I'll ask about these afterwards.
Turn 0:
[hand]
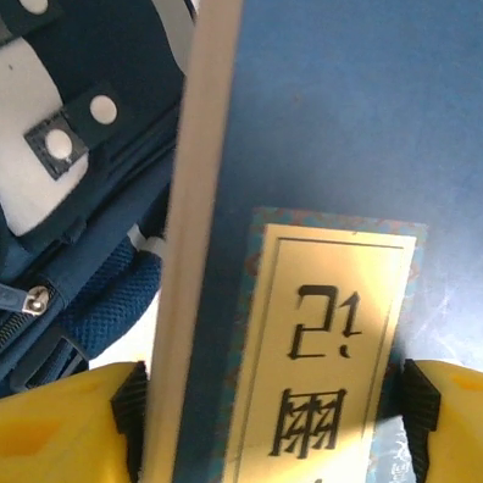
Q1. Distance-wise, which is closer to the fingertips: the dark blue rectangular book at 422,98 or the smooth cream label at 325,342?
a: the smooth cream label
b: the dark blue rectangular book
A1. a

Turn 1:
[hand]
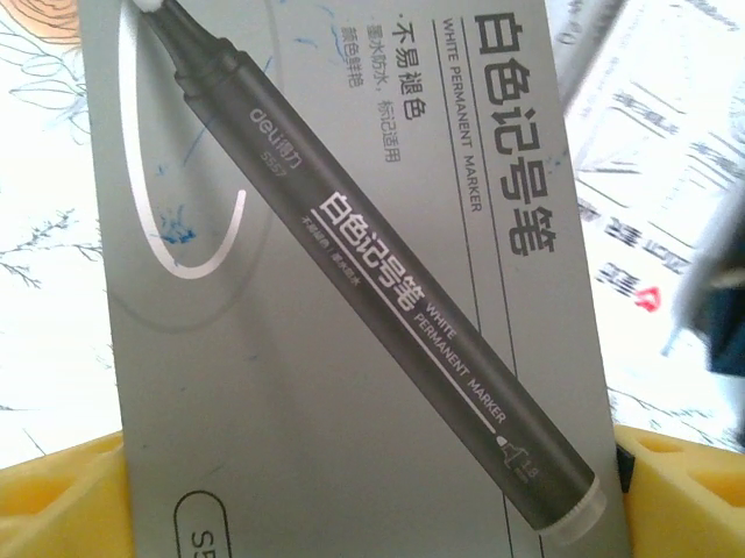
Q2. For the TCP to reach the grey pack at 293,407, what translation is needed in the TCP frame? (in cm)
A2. 1.6 cm to the left, then 2.0 cm up, then 1.1 cm back

